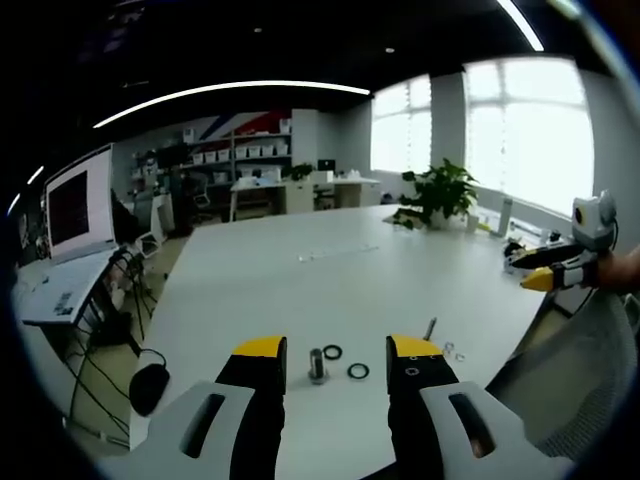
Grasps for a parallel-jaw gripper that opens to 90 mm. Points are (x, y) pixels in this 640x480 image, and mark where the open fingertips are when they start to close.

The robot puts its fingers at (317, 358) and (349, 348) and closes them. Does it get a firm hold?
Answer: No

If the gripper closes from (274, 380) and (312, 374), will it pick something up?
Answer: No

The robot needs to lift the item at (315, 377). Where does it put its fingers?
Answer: [[299, 369], [334, 361]]

